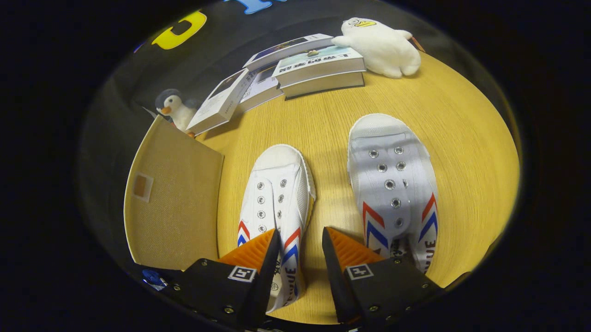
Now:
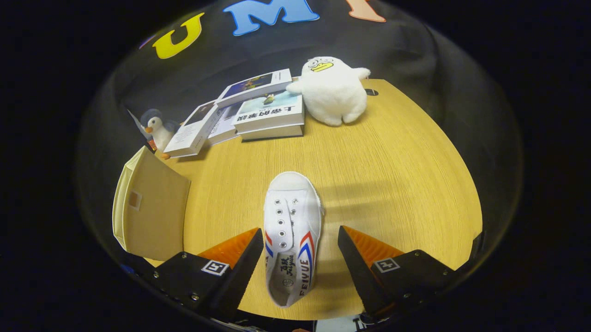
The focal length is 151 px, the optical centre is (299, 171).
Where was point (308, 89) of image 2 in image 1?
[358, 40]
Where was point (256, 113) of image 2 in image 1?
[304, 62]
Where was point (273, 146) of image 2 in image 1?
[331, 98]
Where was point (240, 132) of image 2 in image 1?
[285, 85]
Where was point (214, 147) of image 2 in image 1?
[248, 113]
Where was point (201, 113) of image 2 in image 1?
[227, 83]
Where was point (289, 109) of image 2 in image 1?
[345, 55]
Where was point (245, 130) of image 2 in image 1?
[292, 82]
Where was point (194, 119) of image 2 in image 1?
[220, 90]
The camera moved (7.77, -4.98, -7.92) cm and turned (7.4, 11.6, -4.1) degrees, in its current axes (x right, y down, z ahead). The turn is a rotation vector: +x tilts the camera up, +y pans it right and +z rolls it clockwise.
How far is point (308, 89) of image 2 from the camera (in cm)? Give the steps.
Match in image 1: (358, 40)
Lens distortion: too large to triangulate
Depth ≈ 29.2 cm
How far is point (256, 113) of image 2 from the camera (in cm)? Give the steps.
Match in image 1: (304, 62)
Lens distortion: too large to triangulate
Depth ≈ 31.9 cm
